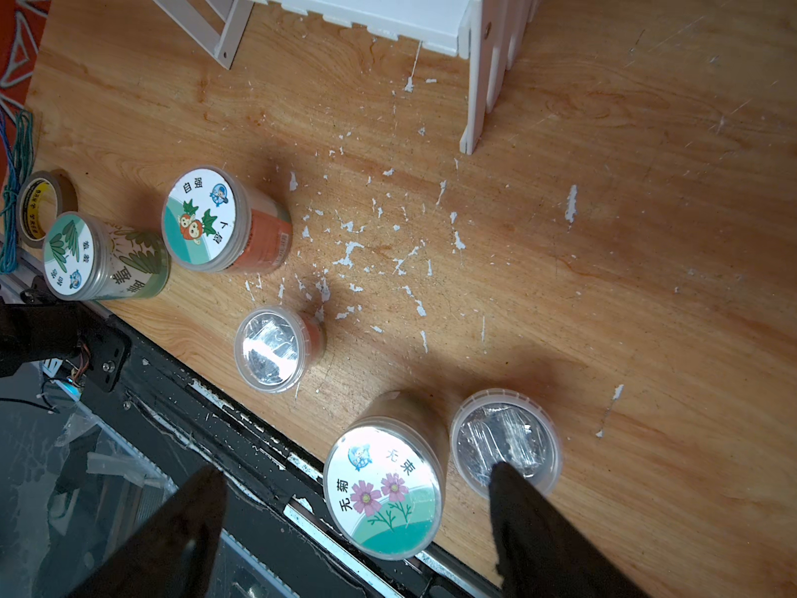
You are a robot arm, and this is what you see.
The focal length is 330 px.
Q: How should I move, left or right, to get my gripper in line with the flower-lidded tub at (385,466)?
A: Right.
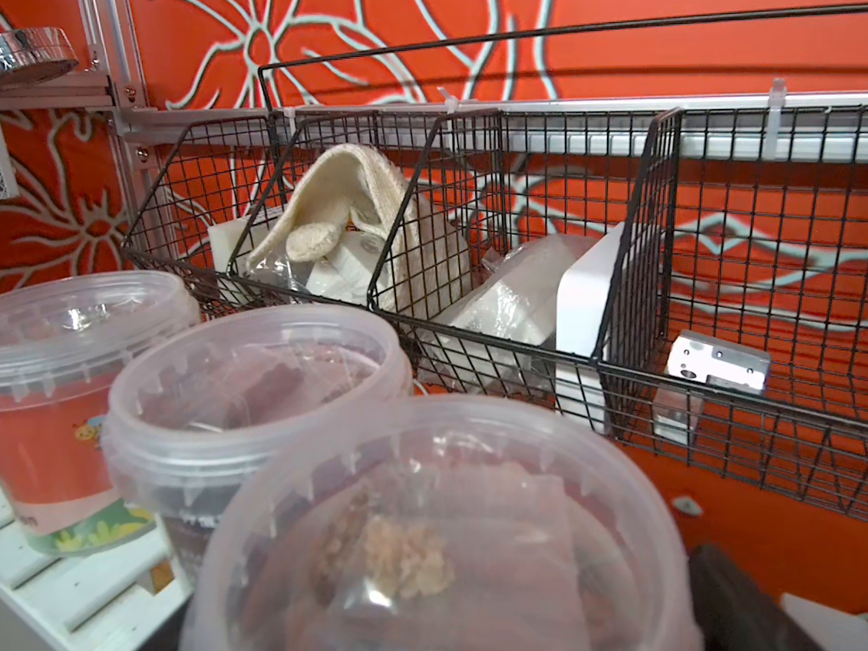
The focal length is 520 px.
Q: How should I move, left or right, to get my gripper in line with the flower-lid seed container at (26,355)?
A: Left.
